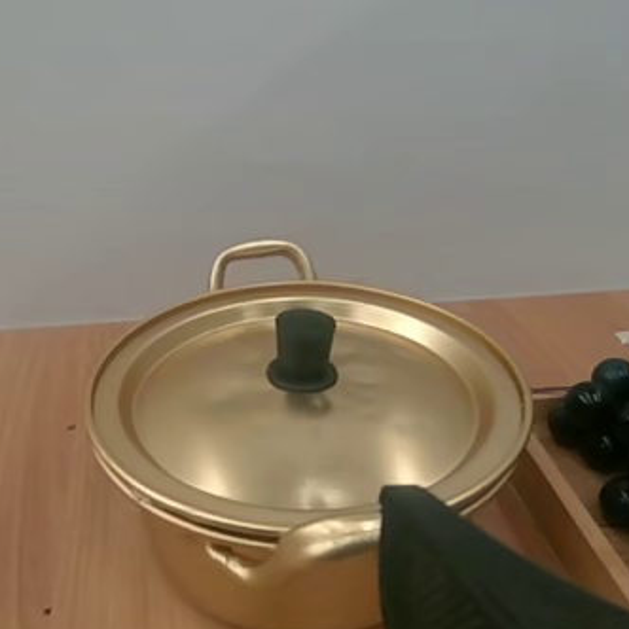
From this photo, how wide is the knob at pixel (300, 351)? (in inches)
0.8 inches
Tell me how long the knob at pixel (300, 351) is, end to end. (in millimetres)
32 millimetres
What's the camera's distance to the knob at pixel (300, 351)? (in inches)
10.8 inches
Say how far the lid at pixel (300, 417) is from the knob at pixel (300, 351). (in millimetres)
25 millimetres
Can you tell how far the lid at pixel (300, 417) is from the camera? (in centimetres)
26.8 centimetres
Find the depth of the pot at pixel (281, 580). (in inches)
8.7 inches
